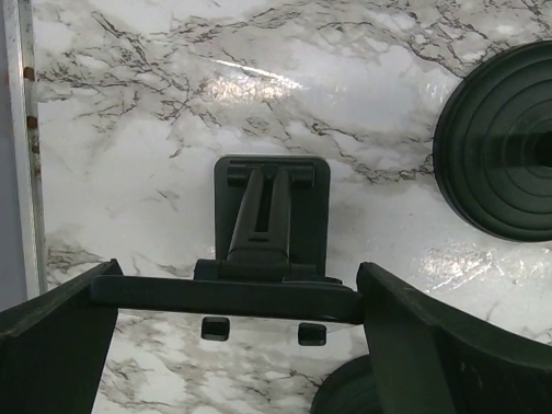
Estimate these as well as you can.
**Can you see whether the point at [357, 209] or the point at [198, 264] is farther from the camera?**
I'd go with the point at [357, 209].

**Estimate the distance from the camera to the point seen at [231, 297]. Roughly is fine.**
About 101 millimeters.

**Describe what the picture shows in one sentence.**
Seen from above, a black stand sits on a white and grey marble-patterned surface between two dark gripper fingers, with dark round objects partly in view at the right and bottom.

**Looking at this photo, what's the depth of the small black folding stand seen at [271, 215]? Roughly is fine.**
Somewhere near 203 millimeters.

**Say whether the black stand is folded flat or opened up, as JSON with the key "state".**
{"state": "opened up"}

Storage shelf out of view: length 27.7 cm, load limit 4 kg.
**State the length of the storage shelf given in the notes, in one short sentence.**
The storage shelf is 27.7 cm long.

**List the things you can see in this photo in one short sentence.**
There is a black stand, two dark round objects and a pair of dark gripper fingers over a marble-patterned surface.

